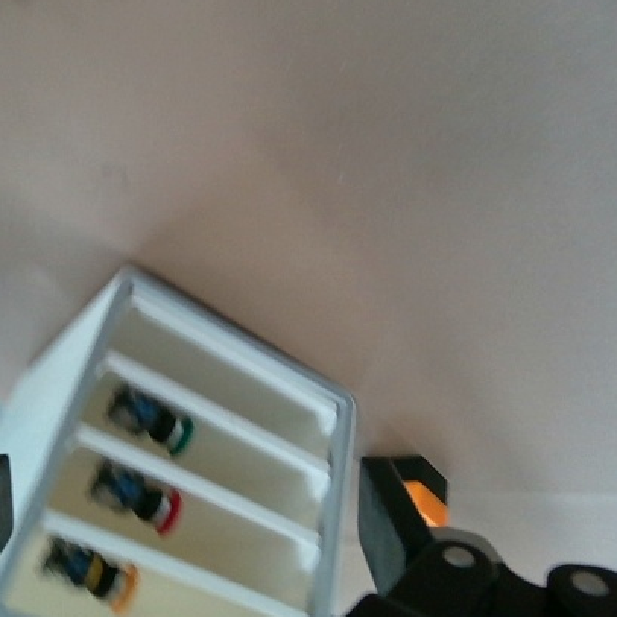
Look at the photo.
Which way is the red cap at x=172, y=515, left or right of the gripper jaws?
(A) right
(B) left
(B) left
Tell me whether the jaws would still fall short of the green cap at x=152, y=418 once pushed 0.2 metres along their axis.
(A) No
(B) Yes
(B) Yes
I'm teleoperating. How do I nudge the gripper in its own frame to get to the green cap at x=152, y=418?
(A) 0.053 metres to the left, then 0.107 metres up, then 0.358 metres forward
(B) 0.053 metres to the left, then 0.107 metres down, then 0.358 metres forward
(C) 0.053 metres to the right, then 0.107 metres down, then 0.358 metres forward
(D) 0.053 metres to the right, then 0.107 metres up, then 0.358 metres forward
(B) 0.053 metres to the left, then 0.107 metres down, then 0.358 metres forward
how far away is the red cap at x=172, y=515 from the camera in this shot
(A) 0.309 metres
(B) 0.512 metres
(B) 0.512 metres
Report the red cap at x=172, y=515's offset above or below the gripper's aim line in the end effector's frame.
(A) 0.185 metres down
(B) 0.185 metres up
(A) 0.185 metres down
